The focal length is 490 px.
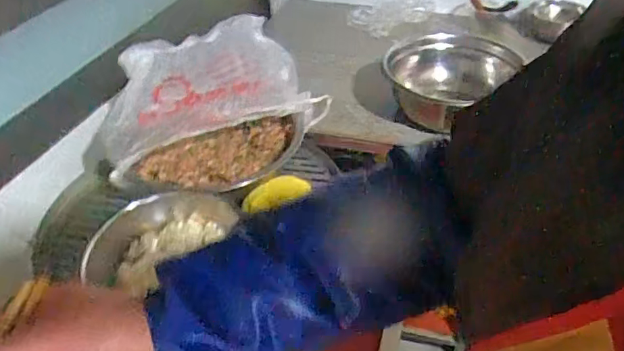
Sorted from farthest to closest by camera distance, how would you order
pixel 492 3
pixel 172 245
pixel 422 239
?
pixel 492 3, pixel 172 245, pixel 422 239

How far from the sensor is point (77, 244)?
76.1 centimetres

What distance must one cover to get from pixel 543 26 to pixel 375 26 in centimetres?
47.9

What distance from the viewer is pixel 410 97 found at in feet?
3.105

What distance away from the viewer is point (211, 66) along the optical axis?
0.863 metres

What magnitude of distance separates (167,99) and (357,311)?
595 millimetres

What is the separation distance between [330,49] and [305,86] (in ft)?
0.641

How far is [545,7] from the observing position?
51.18 inches

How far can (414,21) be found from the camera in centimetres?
146.3

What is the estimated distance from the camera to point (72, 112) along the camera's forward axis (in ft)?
3.869

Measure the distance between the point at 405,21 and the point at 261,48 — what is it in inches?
27.36

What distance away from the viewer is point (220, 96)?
761 millimetres

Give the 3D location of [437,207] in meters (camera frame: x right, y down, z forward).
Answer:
(0.088, 0.023, 0.332)

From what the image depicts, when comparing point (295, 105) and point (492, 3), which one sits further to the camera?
point (492, 3)

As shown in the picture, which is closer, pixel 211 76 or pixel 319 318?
pixel 319 318

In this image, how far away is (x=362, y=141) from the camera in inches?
40.60

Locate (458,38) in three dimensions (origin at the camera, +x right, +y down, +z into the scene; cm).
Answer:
(35.5, -33.5, 114.5)

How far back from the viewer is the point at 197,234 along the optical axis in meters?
0.696

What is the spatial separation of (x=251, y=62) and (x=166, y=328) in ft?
2.018

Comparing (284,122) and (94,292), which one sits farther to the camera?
(284,122)

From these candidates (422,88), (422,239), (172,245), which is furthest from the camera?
(422,88)

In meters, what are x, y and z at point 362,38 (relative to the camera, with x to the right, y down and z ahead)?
(0.144, -0.392, 1.379)
